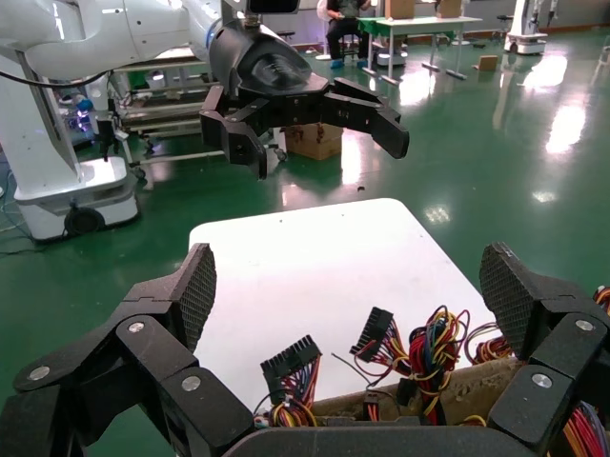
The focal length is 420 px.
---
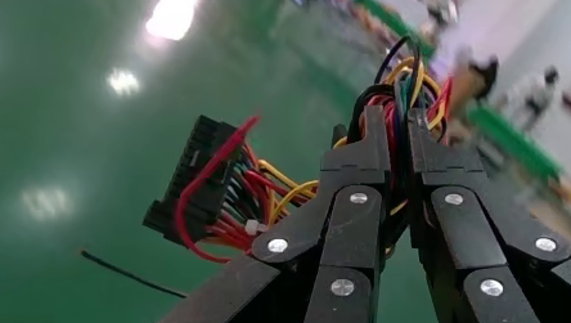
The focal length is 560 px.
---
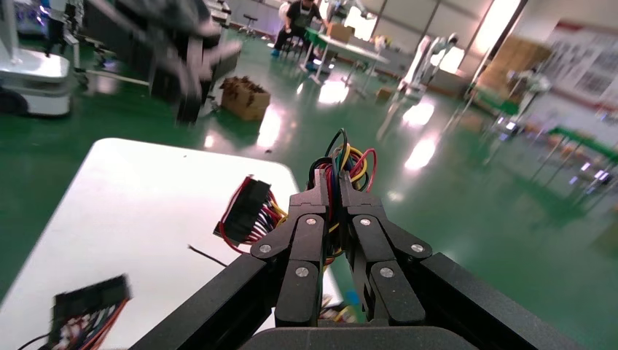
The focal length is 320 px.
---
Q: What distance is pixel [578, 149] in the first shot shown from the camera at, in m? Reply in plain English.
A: From the lens, pixel [578, 149] in the first shot shown is about 3.14 meters away.
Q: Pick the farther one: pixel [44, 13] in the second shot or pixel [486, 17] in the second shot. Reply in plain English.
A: Of pixel [44, 13] in the second shot and pixel [486, 17] in the second shot, the one farther from the camera is pixel [486, 17] in the second shot.
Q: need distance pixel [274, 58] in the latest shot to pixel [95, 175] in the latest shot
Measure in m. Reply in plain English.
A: The segment joining pixel [274, 58] in the latest shot and pixel [95, 175] in the latest shot has a length of 5.14 meters.
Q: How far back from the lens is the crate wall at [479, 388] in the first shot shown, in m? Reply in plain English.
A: The photo places the crate wall at [479, 388] in the first shot shown at a depth of 0.35 meters.
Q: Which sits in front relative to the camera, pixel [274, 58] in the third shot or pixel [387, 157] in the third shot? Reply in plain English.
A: Of pixel [274, 58] in the third shot and pixel [387, 157] in the third shot, nearest the camera position is pixel [387, 157] in the third shot.
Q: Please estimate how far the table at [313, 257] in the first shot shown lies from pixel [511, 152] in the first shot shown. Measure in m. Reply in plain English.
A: The estimated distance from pixel [511, 152] in the first shot shown to the table at [313, 257] in the first shot shown is 2.78 meters.
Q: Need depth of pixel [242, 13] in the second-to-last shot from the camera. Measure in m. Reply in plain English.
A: The distance between the lens and pixel [242, 13] in the second-to-last shot is 5.53 meters.
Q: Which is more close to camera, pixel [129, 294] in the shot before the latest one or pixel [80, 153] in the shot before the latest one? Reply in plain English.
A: The nearer to the camera, of pixel [129, 294] in the shot before the latest one and pixel [80, 153] in the shot before the latest one, is pixel [129, 294] in the shot before the latest one.
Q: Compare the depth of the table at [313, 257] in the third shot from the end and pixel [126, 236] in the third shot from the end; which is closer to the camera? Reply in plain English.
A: Depth-wise, of the table at [313, 257] in the third shot from the end and pixel [126, 236] in the third shot from the end, the nearer is the table at [313, 257] in the third shot from the end.
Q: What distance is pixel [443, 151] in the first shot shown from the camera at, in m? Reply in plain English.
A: Pixel [443, 151] in the first shot shown appears at a camera distance of 3.21 meters.
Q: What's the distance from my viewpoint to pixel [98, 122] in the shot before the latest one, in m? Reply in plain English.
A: The camera sees pixel [98, 122] in the shot before the latest one at a depth of 2.66 meters.
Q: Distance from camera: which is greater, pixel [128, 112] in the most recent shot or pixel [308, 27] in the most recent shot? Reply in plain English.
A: Of pixel [128, 112] in the most recent shot and pixel [308, 27] in the most recent shot, the more remote from the camera is pixel [308, 27] in the most recent shot.
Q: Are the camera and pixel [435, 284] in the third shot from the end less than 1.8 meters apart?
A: Yes
